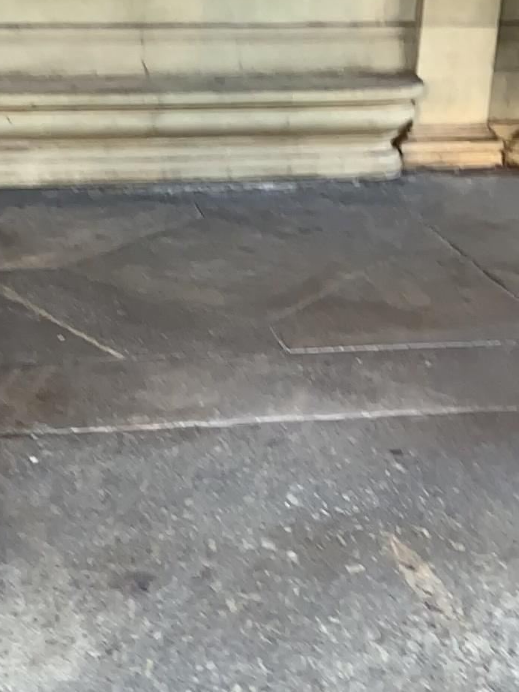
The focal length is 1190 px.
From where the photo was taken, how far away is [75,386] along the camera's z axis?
3.63 m

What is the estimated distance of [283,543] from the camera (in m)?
2.87

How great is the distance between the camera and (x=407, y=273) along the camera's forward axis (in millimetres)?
4849

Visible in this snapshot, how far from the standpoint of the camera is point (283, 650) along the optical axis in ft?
8.19

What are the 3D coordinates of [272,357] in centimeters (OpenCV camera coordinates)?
(4, 4, 390)

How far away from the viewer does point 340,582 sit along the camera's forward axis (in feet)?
8.98

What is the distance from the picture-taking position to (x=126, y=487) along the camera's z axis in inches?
121

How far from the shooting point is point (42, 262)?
487 cm

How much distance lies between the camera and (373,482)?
3.17 m

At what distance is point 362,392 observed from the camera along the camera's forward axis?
3.68m

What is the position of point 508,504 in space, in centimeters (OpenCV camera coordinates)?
(63, 40, 310)
